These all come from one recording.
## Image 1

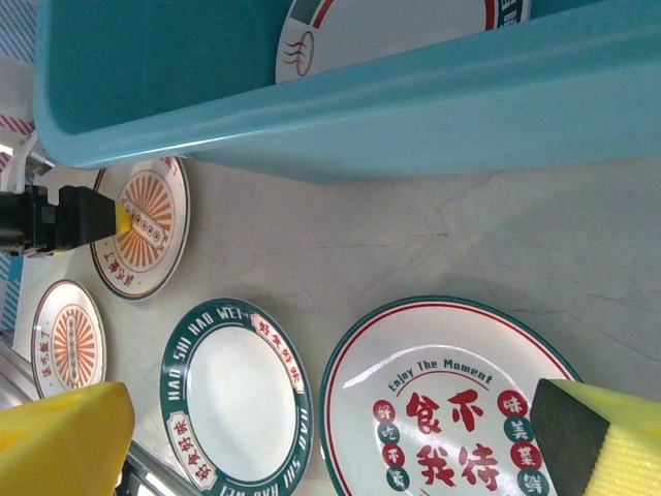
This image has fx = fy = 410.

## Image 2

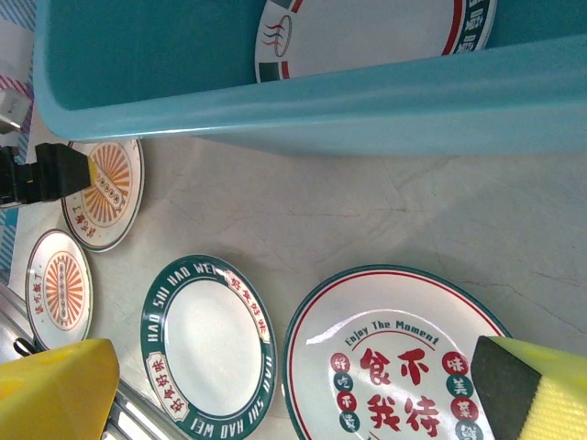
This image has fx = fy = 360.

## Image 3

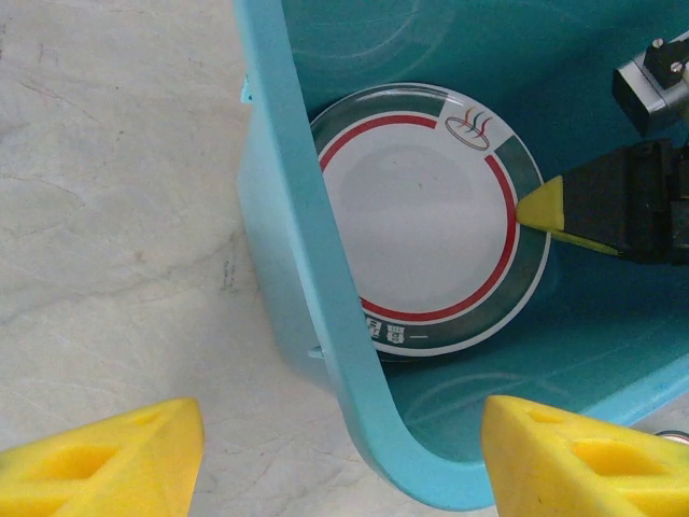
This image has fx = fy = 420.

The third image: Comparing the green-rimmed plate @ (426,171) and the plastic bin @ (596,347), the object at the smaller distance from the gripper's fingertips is the plastic bin.
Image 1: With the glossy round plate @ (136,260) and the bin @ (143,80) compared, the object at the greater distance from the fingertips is the glossy round plate.
